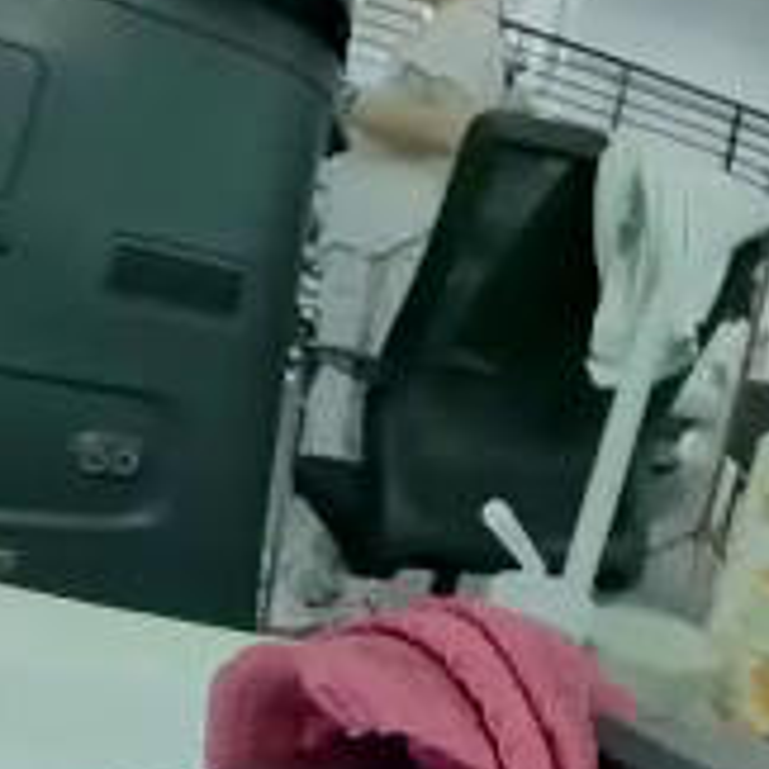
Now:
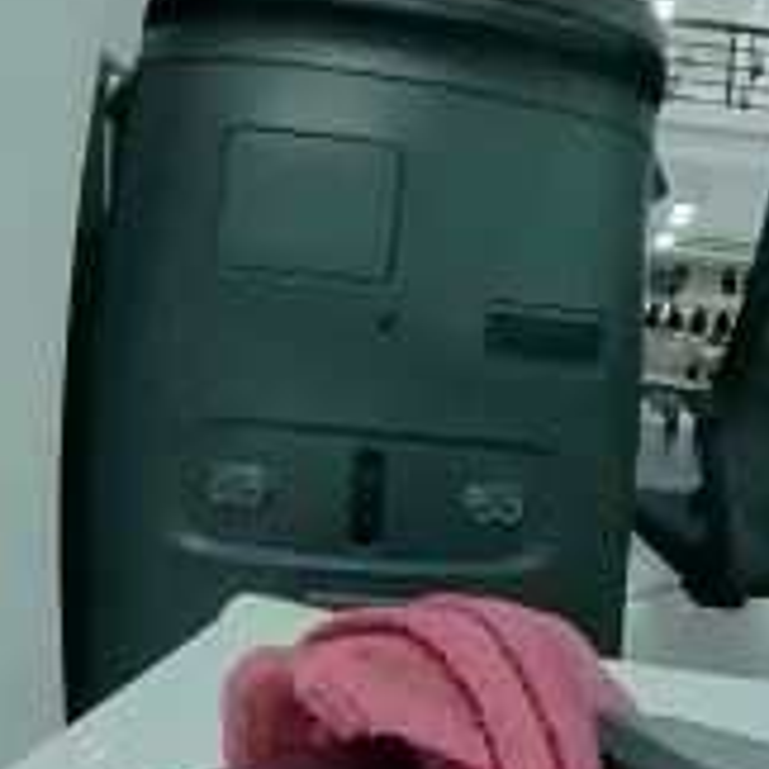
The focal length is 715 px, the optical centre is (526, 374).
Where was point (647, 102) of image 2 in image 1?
[331, 51]
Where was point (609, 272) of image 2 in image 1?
[264, 221]
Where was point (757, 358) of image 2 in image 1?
[427, 330]
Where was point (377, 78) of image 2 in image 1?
out of view
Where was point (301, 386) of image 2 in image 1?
out of view
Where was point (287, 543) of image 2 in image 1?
out of view
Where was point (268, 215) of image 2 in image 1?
out of view
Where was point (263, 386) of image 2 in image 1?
out of view
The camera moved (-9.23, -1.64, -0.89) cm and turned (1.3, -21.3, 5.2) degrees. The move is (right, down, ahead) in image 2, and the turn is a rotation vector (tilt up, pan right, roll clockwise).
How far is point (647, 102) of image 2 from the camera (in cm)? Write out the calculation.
In image 1: (331, 51)
Lens distortion: too large to triangulate
Depth by eye ≈ 71.8 cm
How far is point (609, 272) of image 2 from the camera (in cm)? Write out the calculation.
In image 1: (264, 221)
Lens distortion: too large to triangulate
Depth by eye ≈ 69.3 cm
